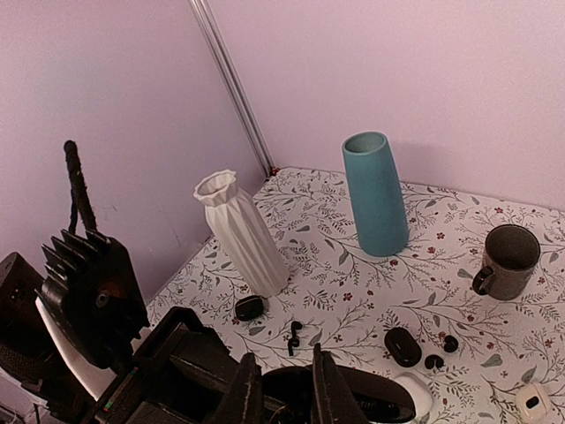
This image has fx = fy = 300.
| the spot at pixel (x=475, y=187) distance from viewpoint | 55.0 centimetres |
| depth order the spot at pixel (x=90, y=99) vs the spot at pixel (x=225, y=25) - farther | the spot at pixel (x=225, y=25) |
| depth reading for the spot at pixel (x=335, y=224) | 63.9 centimetres |
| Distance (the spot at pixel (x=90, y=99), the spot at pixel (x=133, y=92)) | 10.4 centimetres |
